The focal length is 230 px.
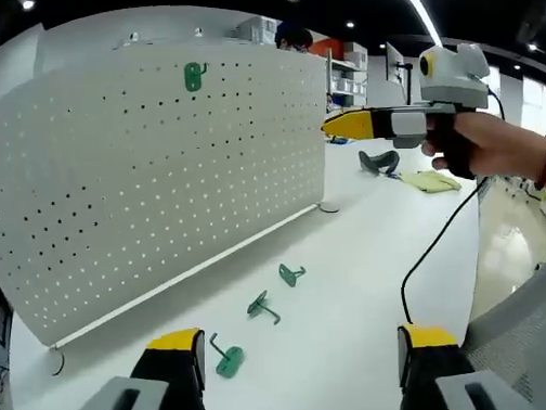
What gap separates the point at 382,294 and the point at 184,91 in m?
0.418

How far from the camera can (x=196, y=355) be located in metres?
0.081

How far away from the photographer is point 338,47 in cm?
396.5

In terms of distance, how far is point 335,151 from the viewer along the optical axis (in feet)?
3.878

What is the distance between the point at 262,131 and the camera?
40.0 centimetres

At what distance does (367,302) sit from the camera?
291 millimetres

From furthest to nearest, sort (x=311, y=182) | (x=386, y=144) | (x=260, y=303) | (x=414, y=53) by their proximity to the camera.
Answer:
(x=414, y=53), (x=386, y=144), (x=311, y=182), (x=260, y=303)

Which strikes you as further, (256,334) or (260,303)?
(260,303)

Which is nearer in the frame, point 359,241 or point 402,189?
point 359,241

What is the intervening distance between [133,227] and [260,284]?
0.214 meters

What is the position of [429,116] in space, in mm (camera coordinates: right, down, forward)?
(139, -85, 162)

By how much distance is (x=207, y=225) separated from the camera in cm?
37.8

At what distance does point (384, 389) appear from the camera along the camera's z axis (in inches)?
6.54

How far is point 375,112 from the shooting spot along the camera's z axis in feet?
0.600

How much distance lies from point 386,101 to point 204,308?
5.567m

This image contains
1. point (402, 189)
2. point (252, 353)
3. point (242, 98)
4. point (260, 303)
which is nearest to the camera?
point (252, 353)

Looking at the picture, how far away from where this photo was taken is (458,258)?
339 millimetres

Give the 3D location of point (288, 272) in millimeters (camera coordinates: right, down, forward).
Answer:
(23, 104, 341)

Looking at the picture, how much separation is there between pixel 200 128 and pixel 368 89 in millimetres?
5544

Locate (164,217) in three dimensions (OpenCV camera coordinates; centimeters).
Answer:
(-16.5, 1.6, 31.8)

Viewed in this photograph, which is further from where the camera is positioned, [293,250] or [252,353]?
[293,250]

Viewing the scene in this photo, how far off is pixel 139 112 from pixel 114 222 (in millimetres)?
151

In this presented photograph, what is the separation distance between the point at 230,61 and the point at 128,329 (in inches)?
17.26
